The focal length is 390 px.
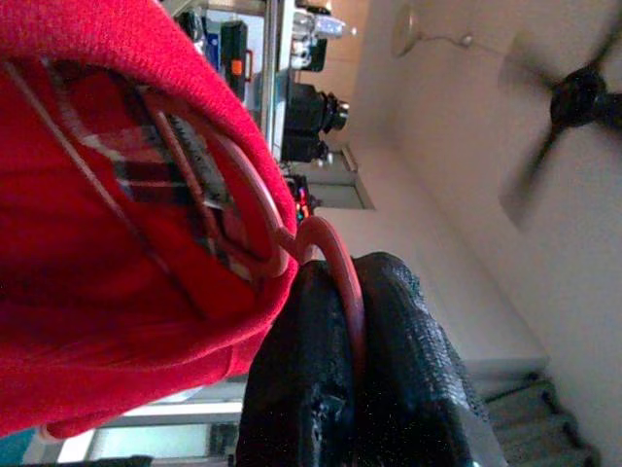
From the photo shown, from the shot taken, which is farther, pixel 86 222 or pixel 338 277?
pixel 86 222

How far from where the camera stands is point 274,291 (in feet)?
0.39

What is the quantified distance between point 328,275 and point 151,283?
10.9 centimetres

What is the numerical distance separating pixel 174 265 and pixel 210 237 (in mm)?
28

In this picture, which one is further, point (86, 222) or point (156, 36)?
point (86, 222)

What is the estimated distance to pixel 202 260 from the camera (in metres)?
0.15

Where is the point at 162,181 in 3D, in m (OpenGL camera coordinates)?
(-0.051, 0.017, -0.135)

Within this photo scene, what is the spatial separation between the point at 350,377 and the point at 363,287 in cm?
1.8

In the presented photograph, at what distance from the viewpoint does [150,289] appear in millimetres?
159

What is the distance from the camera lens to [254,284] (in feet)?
0.41

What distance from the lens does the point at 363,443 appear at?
6.1 cm

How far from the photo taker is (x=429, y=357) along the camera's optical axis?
2.36 inches

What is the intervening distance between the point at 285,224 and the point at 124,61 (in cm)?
5.3

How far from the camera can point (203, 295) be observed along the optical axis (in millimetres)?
150

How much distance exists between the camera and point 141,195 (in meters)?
0.14

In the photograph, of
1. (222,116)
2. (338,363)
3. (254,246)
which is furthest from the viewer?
(254,246)

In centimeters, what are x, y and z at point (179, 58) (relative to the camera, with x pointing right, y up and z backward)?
(-2.6, 3.4, -7.8)
